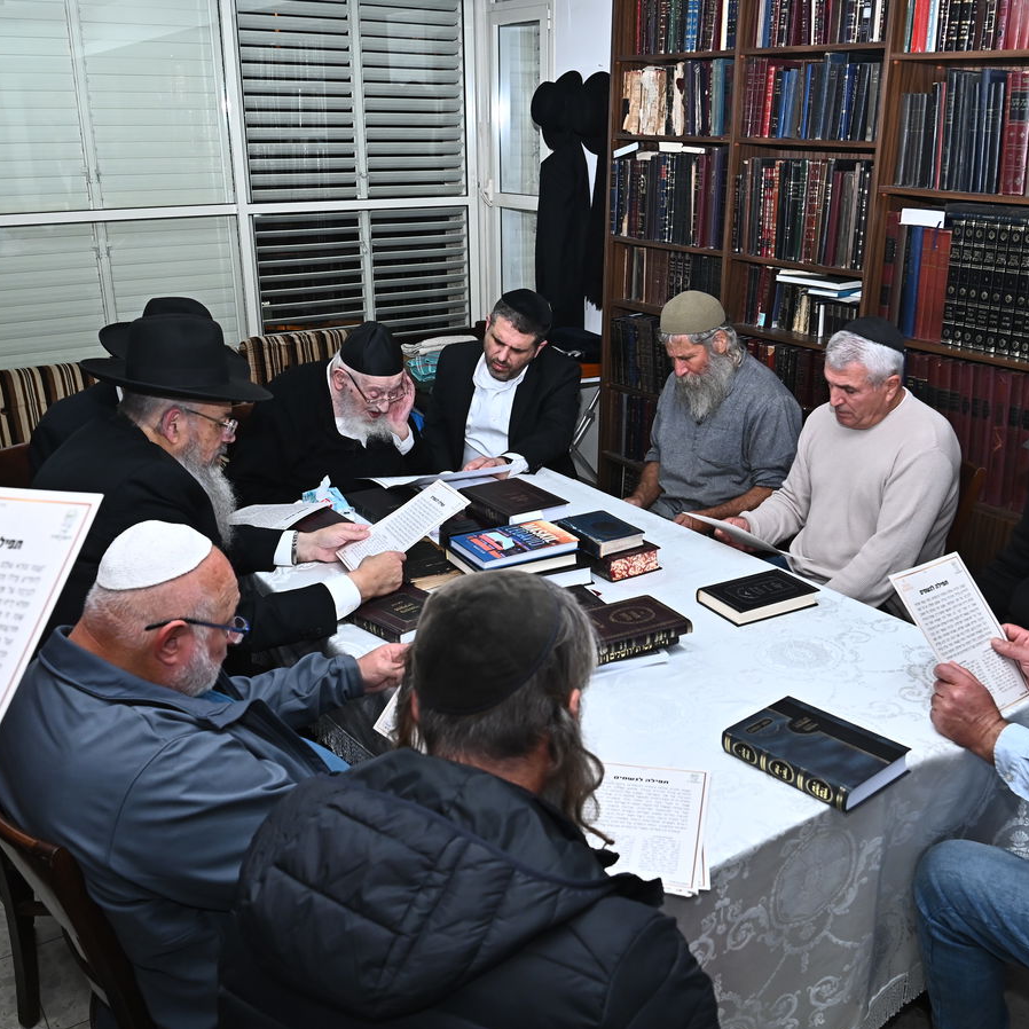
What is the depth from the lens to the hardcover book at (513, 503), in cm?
284.5
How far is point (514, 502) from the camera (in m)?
2.818
